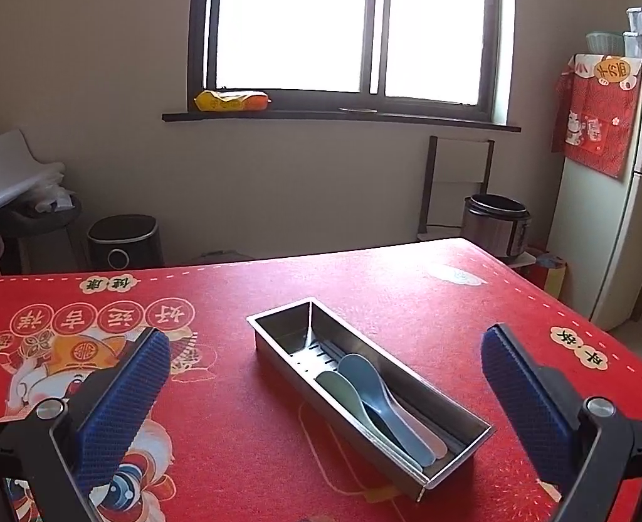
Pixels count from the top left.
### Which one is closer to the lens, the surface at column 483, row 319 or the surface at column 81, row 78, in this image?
Looks like the surface at column 483, row 319.

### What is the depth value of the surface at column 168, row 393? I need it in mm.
The depth is 378 millimetres.

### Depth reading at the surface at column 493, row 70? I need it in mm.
1601 millimetres.

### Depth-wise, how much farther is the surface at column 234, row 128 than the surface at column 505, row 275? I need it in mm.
The surface at column 234, row 128 sits 570 millimetres further back.

